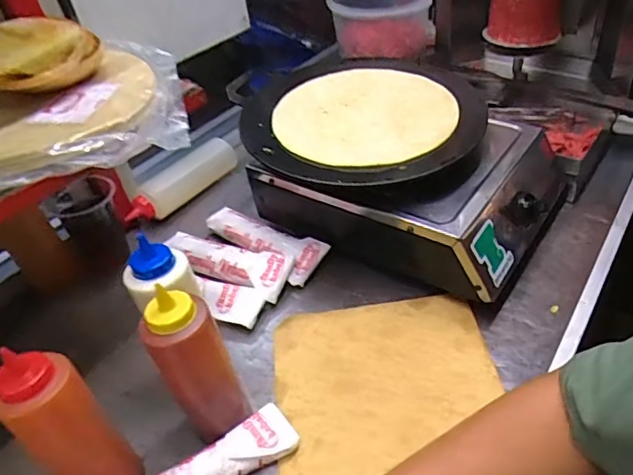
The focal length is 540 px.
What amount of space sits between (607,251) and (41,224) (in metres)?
0.78

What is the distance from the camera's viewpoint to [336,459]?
54.4cm

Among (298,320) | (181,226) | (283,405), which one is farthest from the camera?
(181,226)

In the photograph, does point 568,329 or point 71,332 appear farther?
point 71,332

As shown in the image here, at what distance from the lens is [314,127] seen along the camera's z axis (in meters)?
0.74

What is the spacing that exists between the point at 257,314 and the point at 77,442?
258 mm

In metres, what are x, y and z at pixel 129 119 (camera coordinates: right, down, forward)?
(-0.163, -0.105, 0.504)

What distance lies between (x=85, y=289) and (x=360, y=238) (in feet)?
1.25

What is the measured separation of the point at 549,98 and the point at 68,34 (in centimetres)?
73.2

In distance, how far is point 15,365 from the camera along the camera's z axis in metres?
0.44

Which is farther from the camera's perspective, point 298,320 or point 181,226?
point 181,226

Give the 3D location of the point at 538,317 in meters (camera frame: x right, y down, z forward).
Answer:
(0.276, 0.100, 0.638)

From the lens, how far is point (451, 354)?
0.61m

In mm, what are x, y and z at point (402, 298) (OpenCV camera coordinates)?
(114, 81, 698)

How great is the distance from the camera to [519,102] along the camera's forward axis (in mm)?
910

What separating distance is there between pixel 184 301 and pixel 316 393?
0.20 metres

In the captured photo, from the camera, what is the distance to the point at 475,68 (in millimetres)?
1104

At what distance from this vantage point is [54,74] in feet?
1.66

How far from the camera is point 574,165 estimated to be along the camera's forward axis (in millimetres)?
766

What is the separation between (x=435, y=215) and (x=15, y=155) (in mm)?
417

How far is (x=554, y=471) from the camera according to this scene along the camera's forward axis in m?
0.40

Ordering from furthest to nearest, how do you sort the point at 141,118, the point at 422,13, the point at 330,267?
the point at 422,13, the point at 330,267, the point at 141,118

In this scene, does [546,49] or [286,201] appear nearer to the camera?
[286,201]
